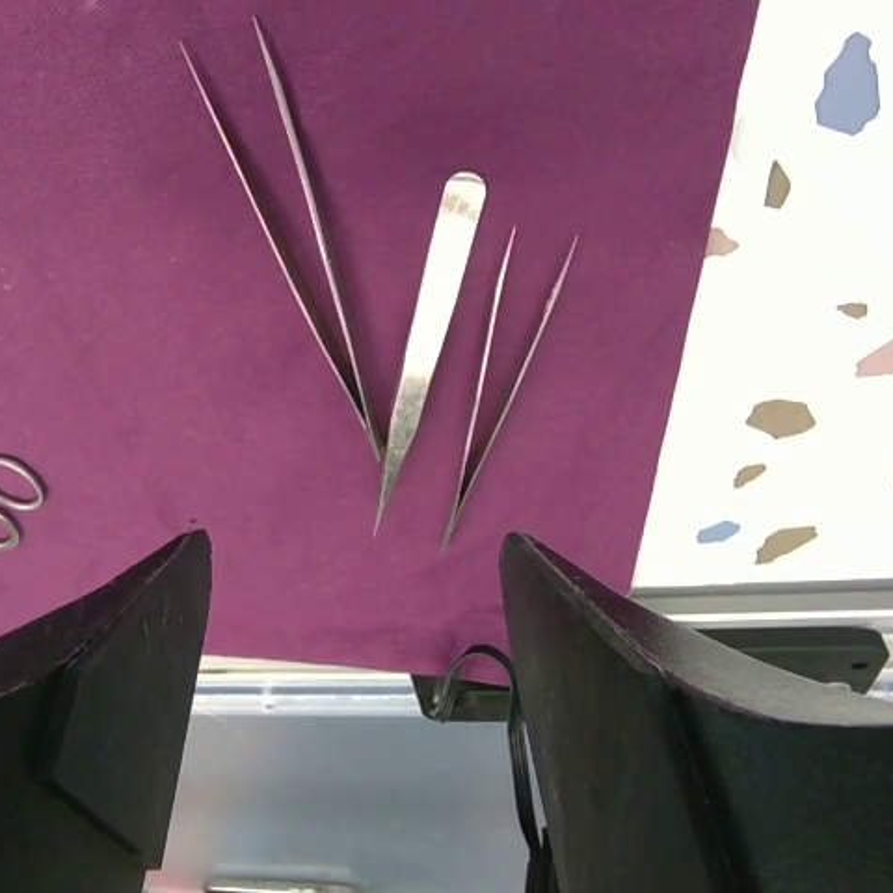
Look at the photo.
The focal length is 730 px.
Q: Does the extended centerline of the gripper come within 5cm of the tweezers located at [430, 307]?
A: yes
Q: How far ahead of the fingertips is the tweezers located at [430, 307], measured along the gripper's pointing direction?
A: 0.079m from the fingertips.
